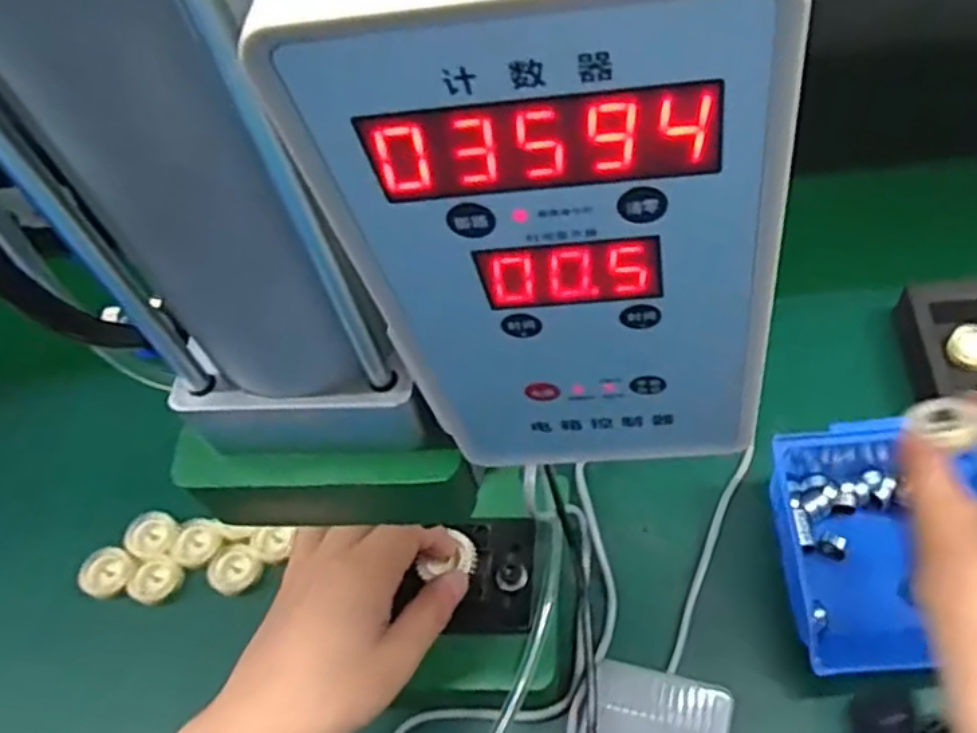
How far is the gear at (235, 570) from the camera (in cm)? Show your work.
Edges: (213, 590), (256, 552)
True size ≈ 3.7 cm
Apparent size = √((256 - 213)² + (590 - 552)²) = 57 px
Focal length ≈ 800 px
Depth = focal length × true size / apparent size = 800 × 3.7 / 57 = 51.9 cm
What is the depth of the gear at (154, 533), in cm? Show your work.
Edges: (123, 536), (178, 536)
True size ≈ 3.7 cm
Apparent size = 178 - 123 = 55 px
Depth = focal length × true size / apparent size = 800 × 3.7 / 55 = 53.8 cm
